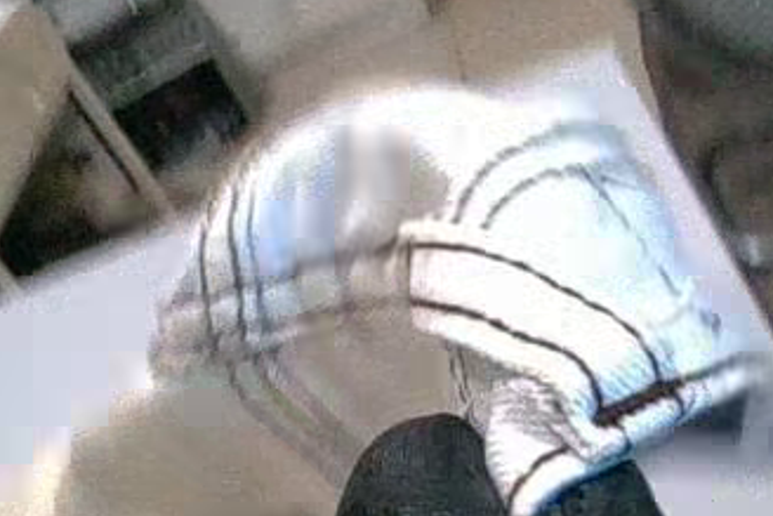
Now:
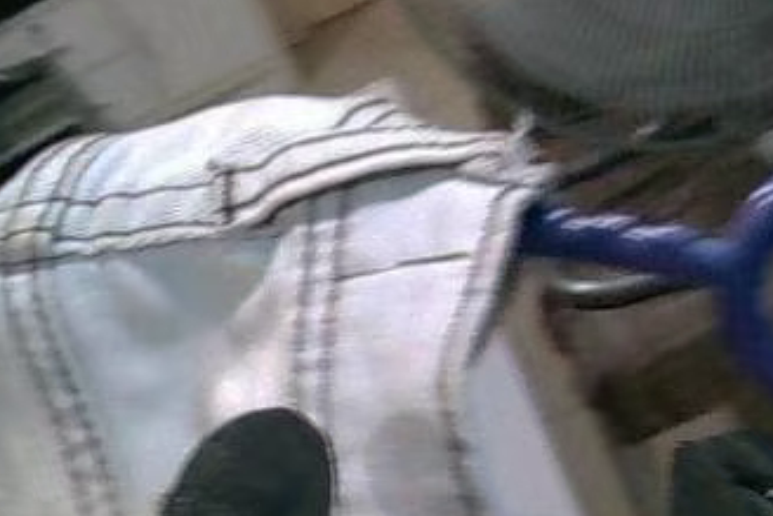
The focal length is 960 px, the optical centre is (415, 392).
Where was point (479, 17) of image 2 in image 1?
out of view
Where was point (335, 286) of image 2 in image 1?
moved
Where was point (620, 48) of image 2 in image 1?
out of view
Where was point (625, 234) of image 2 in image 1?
moved
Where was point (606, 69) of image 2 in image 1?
out of view
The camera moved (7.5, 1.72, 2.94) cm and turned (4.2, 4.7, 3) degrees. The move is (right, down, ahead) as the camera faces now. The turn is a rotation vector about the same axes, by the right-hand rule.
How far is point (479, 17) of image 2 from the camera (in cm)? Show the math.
Same point in image 1: out of view, so can't triangulate
Depth ~ 73.8 cm
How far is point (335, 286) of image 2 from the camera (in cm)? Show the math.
Same point in image 1: it moved, so can't triangulate
Depth ~ 13.6 cm
